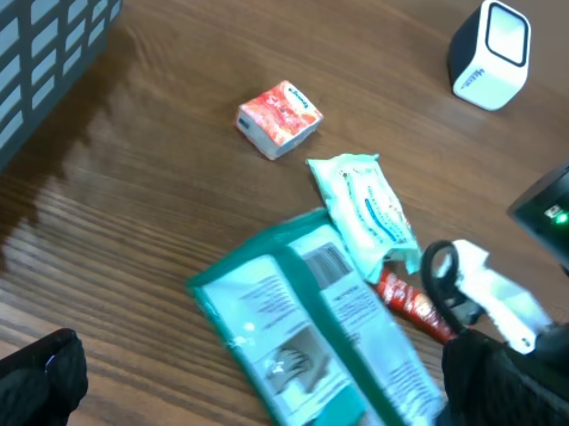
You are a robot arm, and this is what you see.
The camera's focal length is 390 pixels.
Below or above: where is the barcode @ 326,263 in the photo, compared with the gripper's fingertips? above
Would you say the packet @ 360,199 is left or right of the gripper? right
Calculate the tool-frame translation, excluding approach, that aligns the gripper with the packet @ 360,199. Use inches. 3.1 inches right, then 2.6 inches down
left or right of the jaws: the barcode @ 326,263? right
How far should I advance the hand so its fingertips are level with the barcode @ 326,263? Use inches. ~7.4 inches
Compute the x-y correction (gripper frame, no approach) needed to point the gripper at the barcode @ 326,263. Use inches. 1.8 inches right, then 3.9 inches down
